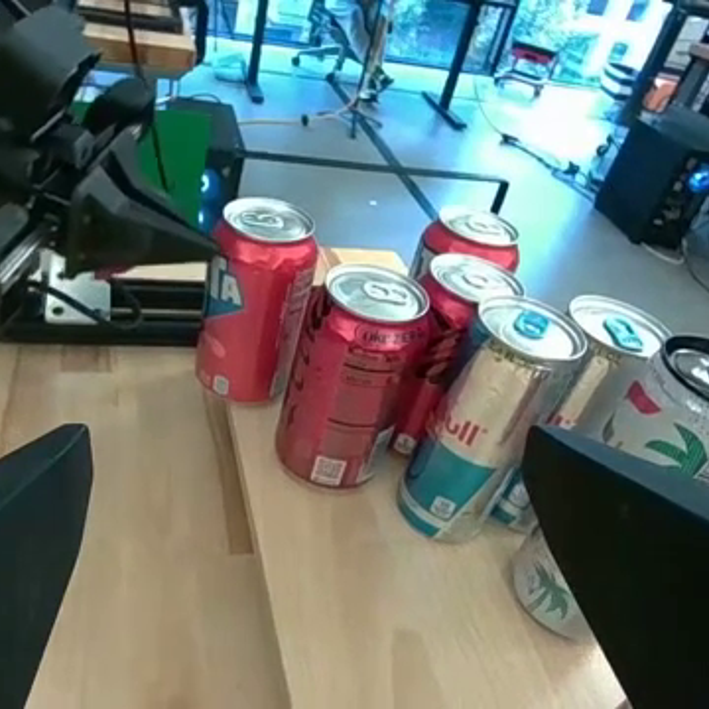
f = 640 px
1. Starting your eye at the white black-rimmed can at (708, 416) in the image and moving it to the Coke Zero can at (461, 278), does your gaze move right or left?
Left.
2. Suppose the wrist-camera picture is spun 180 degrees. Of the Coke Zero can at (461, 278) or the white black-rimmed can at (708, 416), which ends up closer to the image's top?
The white black-rimmed can.
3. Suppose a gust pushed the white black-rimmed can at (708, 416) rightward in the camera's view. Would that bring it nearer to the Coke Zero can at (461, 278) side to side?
No.
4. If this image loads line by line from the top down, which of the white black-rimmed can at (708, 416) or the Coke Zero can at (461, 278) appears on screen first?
The Coke Zero can.
